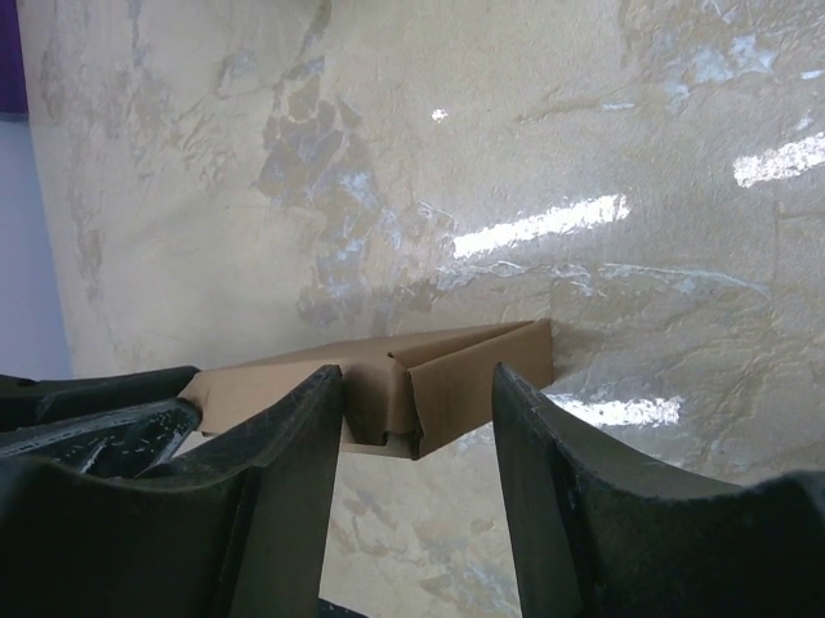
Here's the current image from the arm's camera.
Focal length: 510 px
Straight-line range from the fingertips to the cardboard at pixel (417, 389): 1 cm.
